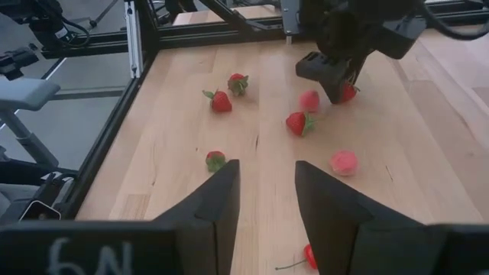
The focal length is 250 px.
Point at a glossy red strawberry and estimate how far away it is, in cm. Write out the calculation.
Pixel: (238, 80)
Opposite edges: (238, 73), (238, 95)
Size in the image = 95 − 73 = 22 px
Actual size ≈ 3.6 cm
Distance from the camera = focal length × actual size / size in the image = 250 × 3.6 / 22 = 40.9 cm
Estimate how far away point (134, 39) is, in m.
0.50
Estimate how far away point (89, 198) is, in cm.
32.8
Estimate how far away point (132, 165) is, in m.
0.36
